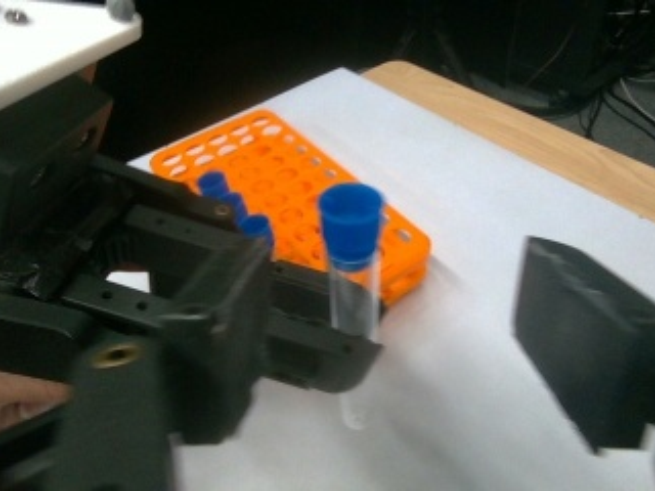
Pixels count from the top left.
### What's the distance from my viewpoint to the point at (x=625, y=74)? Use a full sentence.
In camera coordinates, the point at (x=625, y=74) has a depth of 1610 mm.

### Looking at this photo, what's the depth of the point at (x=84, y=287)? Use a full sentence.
The point at (x=84, y=287) has a depth from the camera of 128 mm.

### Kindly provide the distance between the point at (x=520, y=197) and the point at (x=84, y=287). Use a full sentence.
The 3D distance between the point at (x=520, y=197) and the point at (x=84, y=287) comes to 348 mm.

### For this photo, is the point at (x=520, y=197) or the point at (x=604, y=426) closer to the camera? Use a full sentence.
Looking at the point at (x=520, y=197) and the point at (x=604, y=426), what sits nearer the lens is the point at (x=604, y=426).

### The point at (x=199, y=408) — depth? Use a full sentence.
The picture puts the point at (x=199, y=408) at a depth of 74 mm.

